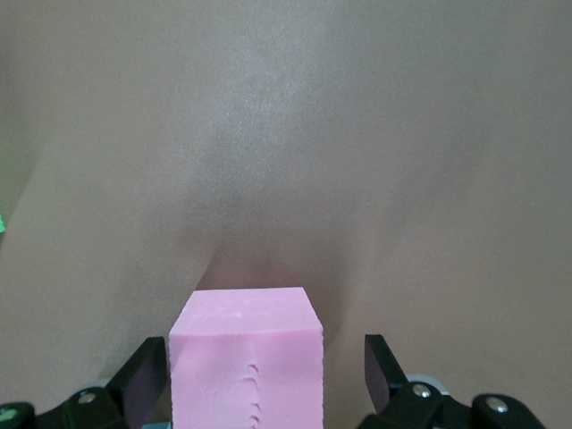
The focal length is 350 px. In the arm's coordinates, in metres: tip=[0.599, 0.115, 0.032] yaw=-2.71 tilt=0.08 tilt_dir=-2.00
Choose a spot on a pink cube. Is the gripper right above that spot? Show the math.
Pink cube: pixel (246, 362)
Going straight down, the gripper lands at: (265, 341)
Error right in the image ≈ -0.007 m
Error up in the image ≈ 0.001 m
Image right, in the arm's axes = (cos(yaw), sin(yaw)) = (cos(-2.71), sin(-2.71)) = (-0.908, -0.418)
Image up, in the arm's axes = (-sin(yaw), cos(yaw)) = (0.418, -0.908)
Move = error right · image right + error up · image up = -0.007 · (-0.908, -0.418) + 0.001 · (0.418, -0.908) = (0.007, 0.002) m
New position = tip + move = (0.599, 0.115) + (0.007, 0.002) = (0.606, 0.117) m
Distance to move = √(0.007² + 0.002²) = 0.007 m
Lined up (within 0.02 m)? 0.007 < 0.02, so yes
